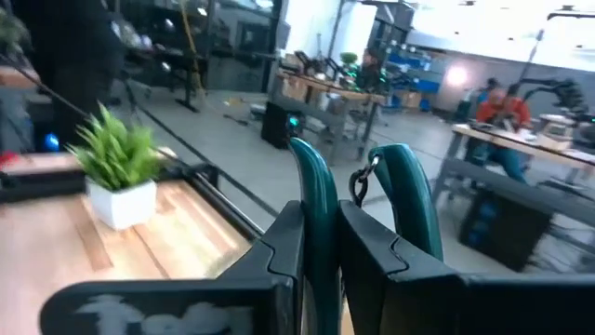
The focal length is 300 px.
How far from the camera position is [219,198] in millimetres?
571

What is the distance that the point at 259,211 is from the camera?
2228 mm

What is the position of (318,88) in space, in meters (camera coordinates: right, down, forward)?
(0.247, -0.859, 3.390)

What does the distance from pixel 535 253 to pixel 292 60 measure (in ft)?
11.042

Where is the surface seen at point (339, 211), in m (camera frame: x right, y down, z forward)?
(0.014, 0.015, 0.095)

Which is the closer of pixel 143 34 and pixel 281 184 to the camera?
pixel 281 184

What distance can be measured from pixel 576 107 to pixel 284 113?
259.6cm

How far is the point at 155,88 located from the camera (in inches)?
177.43

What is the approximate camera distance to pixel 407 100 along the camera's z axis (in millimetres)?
4972

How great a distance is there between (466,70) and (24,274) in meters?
5.273

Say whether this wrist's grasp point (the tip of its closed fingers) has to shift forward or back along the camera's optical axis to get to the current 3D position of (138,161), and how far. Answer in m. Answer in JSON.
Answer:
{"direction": "forward", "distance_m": 0.310}

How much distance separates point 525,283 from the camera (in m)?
0.034

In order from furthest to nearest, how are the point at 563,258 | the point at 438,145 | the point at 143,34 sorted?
the point at 438,145, the point at 143,34, the point at 563,258

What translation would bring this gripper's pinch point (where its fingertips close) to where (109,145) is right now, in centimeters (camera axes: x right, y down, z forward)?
(-26.4, -4.5, 29.7)

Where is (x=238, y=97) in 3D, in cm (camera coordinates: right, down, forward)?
(-100.1, -117.9, 522.1)

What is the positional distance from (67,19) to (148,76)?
310.5 centimetres

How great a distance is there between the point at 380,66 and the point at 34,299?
3.551 metres

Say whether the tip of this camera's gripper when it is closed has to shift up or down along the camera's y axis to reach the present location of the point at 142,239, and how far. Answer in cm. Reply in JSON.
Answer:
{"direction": "down", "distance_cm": 8.9}

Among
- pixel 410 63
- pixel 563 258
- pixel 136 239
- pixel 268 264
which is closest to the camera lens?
pixel 268 264

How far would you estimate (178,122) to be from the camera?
373.5 cm

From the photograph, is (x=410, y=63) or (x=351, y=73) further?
(x=410, y=63)

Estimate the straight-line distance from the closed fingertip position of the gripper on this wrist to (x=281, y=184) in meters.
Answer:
2.614

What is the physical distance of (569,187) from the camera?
8.796ft

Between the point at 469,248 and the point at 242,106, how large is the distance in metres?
3.912

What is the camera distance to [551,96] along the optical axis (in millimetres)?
2407

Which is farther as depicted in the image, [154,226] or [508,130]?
[508,130]

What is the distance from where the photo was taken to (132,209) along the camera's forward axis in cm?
44.4
